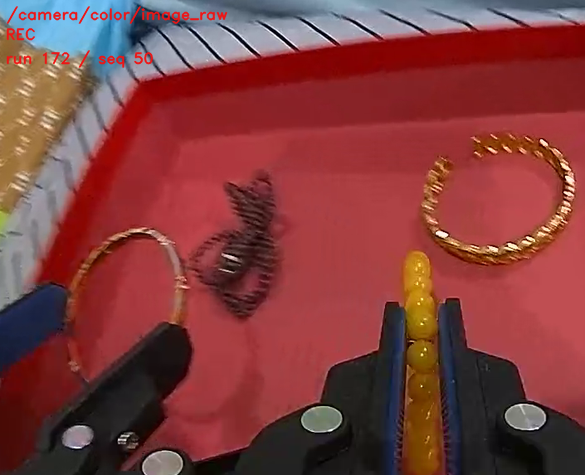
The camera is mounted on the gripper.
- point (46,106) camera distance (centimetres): 38.7
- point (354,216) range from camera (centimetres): 21.2
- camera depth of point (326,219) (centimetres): 21.7
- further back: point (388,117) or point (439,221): point (388,117)
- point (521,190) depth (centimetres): 18.3
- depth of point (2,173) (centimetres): 37.6
